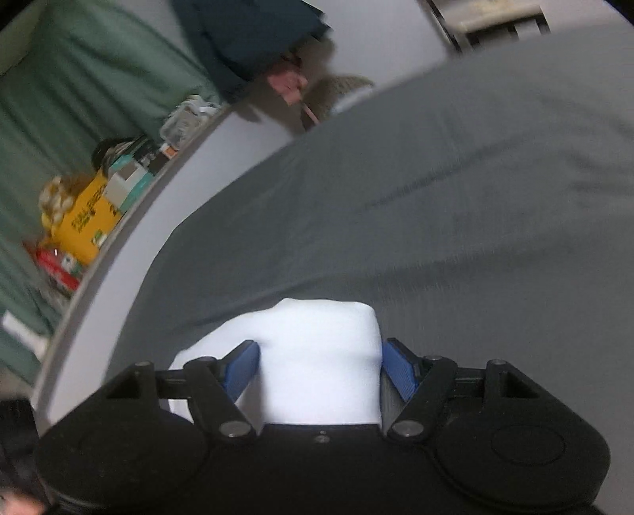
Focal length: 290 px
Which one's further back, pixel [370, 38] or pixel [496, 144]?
Pixel [370, 38]
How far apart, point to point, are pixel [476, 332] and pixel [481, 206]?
About 92 millimetres
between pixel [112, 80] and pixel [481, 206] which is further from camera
Pixel [112, 80]
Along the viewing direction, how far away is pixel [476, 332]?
About 143 millimetres
